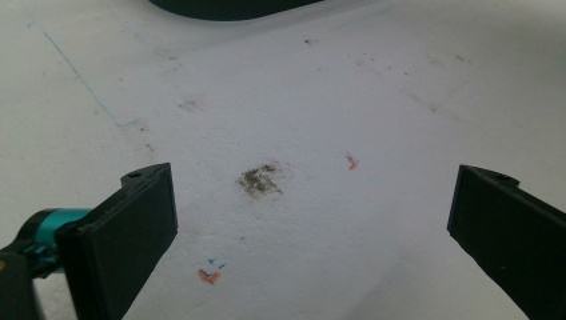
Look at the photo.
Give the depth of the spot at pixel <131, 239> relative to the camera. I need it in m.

Around 0.068 m.

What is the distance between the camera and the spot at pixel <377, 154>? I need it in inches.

Around 7.0 in.

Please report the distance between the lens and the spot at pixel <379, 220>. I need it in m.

Around 0.148 m.

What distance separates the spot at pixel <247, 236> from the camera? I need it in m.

Around 0.134 m.

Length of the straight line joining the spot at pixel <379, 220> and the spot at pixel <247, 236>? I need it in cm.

Around 6.7 cm.

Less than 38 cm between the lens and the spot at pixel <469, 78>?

Yes.

